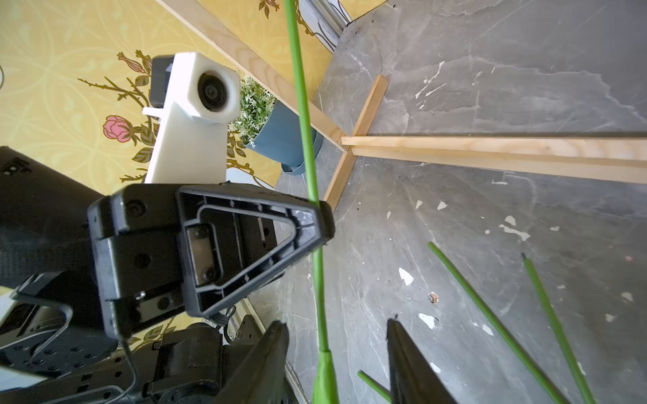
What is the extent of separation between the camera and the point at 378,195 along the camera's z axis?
1.105 feet

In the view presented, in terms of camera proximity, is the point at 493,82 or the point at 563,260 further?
the point at 493,82

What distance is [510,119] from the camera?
0.247 metres

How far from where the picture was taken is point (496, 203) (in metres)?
0.228

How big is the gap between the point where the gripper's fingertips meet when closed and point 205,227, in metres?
0.075

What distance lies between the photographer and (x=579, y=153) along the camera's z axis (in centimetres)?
16.6

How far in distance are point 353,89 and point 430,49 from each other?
16.8cm

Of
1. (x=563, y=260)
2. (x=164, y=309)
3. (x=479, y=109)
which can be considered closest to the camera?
(x=164, y=309)

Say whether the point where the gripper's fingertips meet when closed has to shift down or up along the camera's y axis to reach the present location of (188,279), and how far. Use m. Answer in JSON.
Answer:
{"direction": "up", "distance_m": 0.018}

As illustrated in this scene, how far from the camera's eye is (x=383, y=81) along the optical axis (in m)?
0.409

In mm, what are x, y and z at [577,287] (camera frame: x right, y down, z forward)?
(186, 59, 171)

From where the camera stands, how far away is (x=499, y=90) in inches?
10.52

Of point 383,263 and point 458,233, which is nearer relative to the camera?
point 458,233

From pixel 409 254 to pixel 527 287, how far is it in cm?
10.8

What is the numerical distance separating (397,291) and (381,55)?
429mm

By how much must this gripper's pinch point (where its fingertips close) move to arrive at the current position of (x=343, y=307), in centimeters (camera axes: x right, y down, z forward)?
(1.7, 8.2, 21.5)

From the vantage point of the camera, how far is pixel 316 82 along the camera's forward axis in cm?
67.5

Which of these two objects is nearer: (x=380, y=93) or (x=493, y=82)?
(x=493, y=82)

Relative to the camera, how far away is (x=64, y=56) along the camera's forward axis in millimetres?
393

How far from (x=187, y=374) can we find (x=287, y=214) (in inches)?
11.99

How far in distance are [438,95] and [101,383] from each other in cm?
52.2

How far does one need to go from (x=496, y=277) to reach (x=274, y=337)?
0.688 feet

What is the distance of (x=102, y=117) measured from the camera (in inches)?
17.15

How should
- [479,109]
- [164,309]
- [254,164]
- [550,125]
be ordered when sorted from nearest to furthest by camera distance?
[164,309], [550,125], [479,109], [254,164]

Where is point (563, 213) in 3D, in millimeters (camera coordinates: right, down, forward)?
(195, 8, 191)

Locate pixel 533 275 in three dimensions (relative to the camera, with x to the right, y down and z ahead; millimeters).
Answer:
(169, 56, 190)

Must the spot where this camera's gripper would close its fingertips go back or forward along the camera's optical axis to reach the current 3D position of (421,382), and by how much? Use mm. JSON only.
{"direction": "back", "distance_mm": 34}
